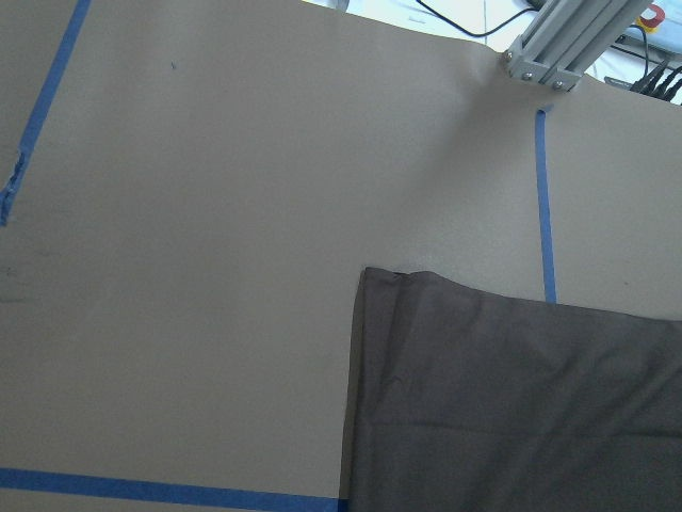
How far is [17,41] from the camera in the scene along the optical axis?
36.4 cm

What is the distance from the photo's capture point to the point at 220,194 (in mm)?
359

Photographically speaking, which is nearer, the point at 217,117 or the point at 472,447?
the point at 472,447

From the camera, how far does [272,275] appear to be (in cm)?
34.7

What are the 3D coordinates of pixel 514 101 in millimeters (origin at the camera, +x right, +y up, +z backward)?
(160, 145, -459)

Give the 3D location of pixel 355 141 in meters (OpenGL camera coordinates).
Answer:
(0.011, 0.096, -0.403)

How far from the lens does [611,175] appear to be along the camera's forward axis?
456mm

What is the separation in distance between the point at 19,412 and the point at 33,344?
39 millimetres

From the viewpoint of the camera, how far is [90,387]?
0.970 feet

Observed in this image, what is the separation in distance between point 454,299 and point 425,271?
30 millimetres

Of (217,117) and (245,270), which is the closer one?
(245,270)

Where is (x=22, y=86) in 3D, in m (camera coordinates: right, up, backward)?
(-0.228, 0.123, -0.352)

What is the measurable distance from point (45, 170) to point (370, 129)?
9.50 inches

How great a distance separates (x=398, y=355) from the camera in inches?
13.58

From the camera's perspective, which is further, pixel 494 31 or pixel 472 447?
pixel 494 31

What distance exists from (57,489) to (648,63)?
817mm

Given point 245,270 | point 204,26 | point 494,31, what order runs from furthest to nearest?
point 494,31 > point 204,26 > point 245,270

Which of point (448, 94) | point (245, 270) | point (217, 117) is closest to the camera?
point (245, 270)

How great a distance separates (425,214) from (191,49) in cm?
22.9

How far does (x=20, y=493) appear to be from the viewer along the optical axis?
0.883 feet

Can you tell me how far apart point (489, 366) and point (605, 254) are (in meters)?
0.157

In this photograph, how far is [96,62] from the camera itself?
37.3 centimetres

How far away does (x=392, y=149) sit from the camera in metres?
0.409
